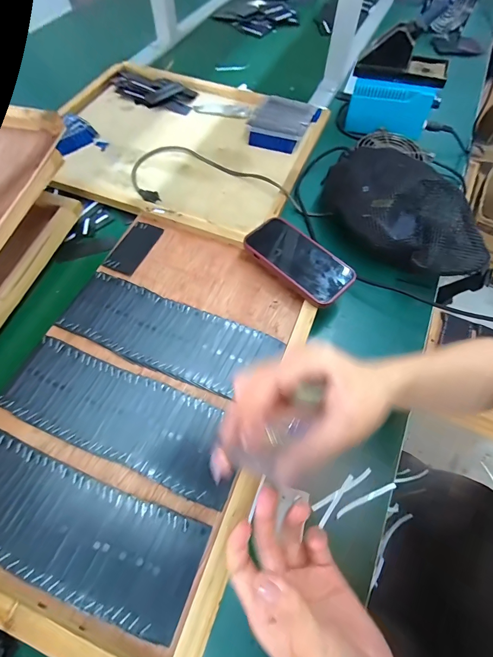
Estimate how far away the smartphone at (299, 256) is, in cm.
44.0
